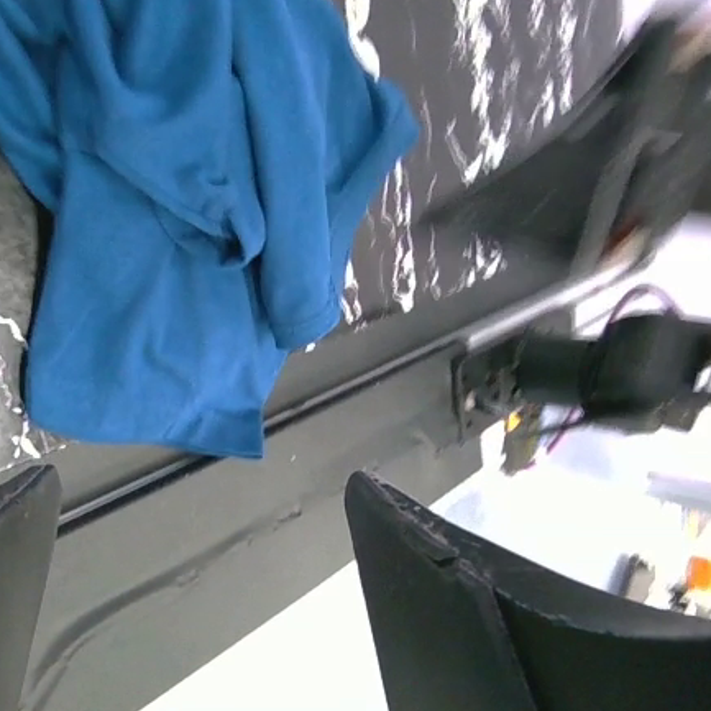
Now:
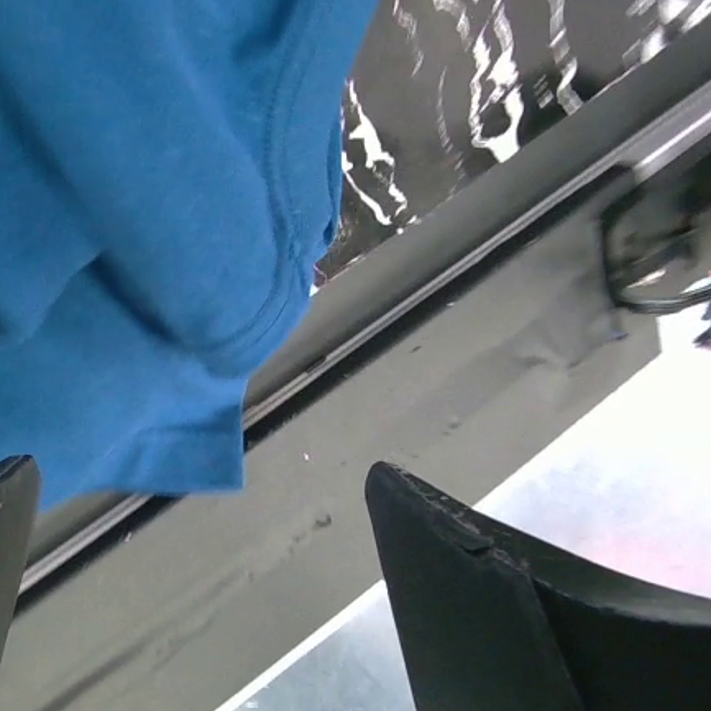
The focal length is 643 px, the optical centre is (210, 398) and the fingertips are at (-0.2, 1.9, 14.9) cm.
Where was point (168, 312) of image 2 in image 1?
[277, 296]
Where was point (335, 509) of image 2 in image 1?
[306, 505]
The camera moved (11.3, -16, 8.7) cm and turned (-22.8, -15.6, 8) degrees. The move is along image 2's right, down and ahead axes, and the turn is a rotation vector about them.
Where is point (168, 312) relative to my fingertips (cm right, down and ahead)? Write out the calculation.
In image 1: (277, 296)
Lens distortion: small
With the camera's turn undone = (277, 296) rotated by (22.8, 15.6, -8) degrees = (454, -47)
Parallax in y = -47 - 312 = -359 px
Pixels from centre = -47 - 398 = -445 px
Depth = (focal length · move down - pixels from centre · move ahead) / parallax = (643 · (-16) - (-445) · 8.7) / (-359) = (-10288 - (-3871.5)) / (-359) = -6416.5 / (-359) = 17.9 cm
Right of the camera = (x - centre x) · depth / focal length = (168 - 210) · 17.9 / 643 = -1.2 cm
Down from the camera = (y - centre y) · depth / focal length = (312 - 398) · 17.9 / 643 = -2.4 cm
Offset = (right, down, depth) - fingertips = (-1.2, -2.4, 17.9) - (-0.2, 1.9, 14.9) = (-1.0, -4.3, 3.0) cm
Would the fingertips close on that exact spot? no
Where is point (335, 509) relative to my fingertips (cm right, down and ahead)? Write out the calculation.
In image 1: (306, 505)
Lens distortion: small
With the camera's turn undone = (306, 505) rotated by (22.8, 15.6, -8) degrees = (500, 213)
Parallax in y = 213 - 509 = -296 px
Pixels from centre = 213 - 398 = -185 px
Depth = (focal length · move down - pixels from centre · move ahead) / parallax = (643 · (-16) - (-185) · 8.7) / (-296) = (-10288 - (-1609.5)) / (-296) = -8678.5 / (-296) = 29.3 cm
Right of the camera = (x - centre x) · depth / focal length = (335 - 210) · 29.3 / 643 = 5.7 cm
Down from the camera = (y - centre y) · depth / focal length = (509 - 398) · 29.3 / 643 = 5.1 cm
Offset = (right, down, depth) - fingertips = (5.7, 5.1, 29.3) - (-0.2, 1.9, 14.9) = (5.9, 3.2, 14.4) cm
Would the fingertips close on that exact spot? no
